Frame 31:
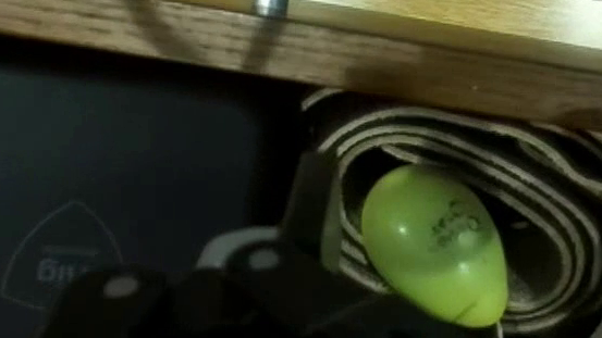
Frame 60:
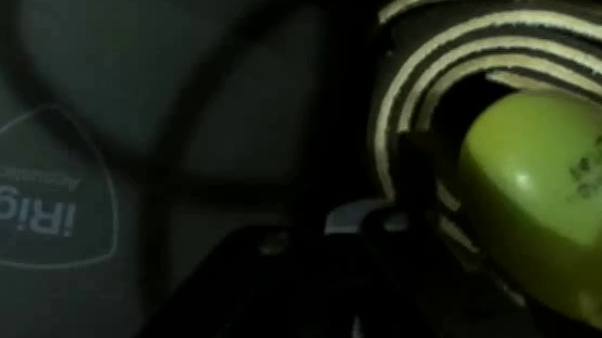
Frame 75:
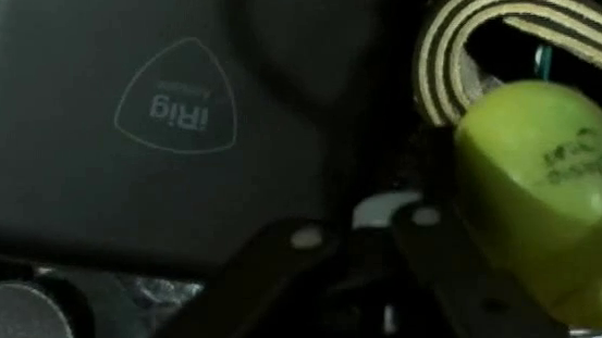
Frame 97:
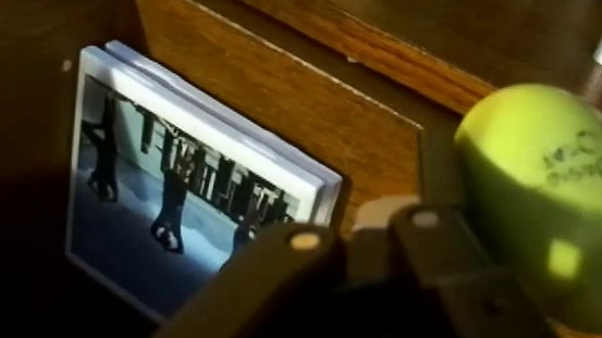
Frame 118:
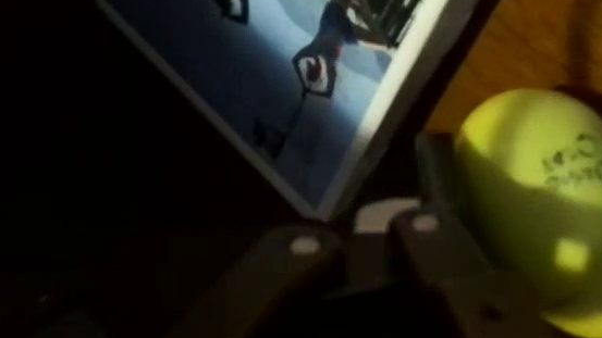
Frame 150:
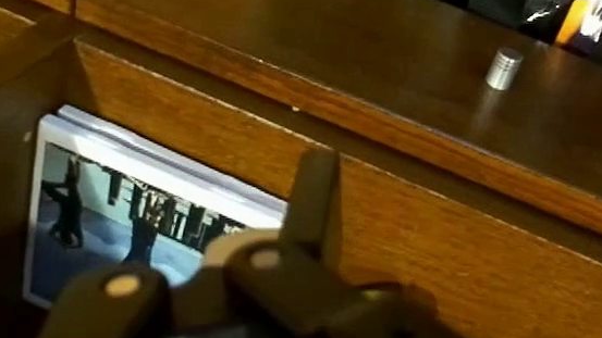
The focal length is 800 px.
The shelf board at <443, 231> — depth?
32.1cm.
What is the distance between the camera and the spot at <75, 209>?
35.6cm.
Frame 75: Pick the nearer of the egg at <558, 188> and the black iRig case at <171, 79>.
The egg.
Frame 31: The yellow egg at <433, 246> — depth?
24.2cm.
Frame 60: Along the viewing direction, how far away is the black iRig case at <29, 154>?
16.4cm.
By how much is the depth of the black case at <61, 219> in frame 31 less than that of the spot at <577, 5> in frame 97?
7.9cm.
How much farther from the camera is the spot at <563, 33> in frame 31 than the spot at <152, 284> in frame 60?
96.9cm.
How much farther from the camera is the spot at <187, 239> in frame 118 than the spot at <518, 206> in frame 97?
19.9cm.
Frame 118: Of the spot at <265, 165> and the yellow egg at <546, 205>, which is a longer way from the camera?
The spot at <265, 165>.
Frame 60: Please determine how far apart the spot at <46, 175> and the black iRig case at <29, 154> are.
0.5cm.
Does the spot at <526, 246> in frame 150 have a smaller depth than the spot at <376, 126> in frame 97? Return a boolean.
False
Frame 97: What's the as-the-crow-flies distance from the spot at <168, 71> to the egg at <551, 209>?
19.1cm.
